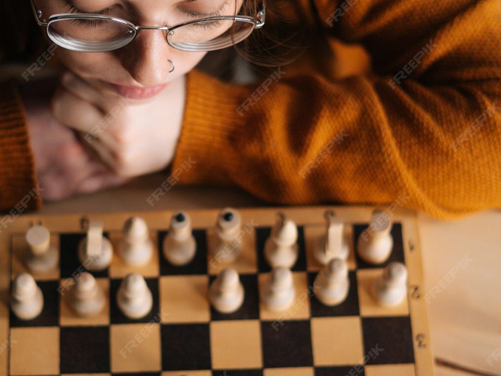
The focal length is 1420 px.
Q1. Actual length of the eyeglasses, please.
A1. ~5.3 in

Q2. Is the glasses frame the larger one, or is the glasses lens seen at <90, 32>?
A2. the glasses frame

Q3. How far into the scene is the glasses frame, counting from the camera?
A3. ~32.6 in

